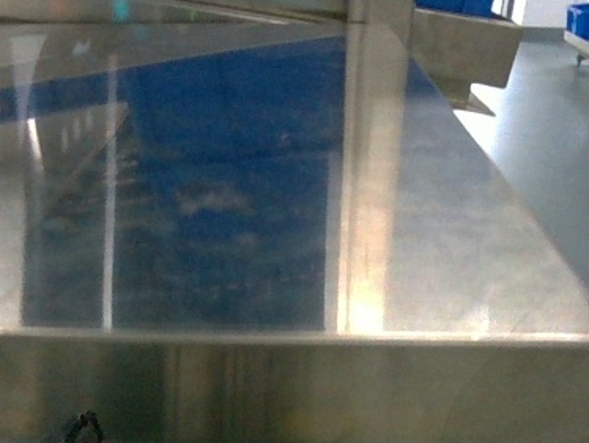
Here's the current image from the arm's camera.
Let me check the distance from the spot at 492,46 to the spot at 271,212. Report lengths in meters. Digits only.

0.551

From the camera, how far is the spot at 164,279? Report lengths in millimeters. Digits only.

239

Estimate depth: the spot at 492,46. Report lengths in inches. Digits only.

29.5

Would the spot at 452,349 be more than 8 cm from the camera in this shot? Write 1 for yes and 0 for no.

1

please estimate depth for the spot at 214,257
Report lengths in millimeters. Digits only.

253

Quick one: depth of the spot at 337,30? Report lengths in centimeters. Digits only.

68.7

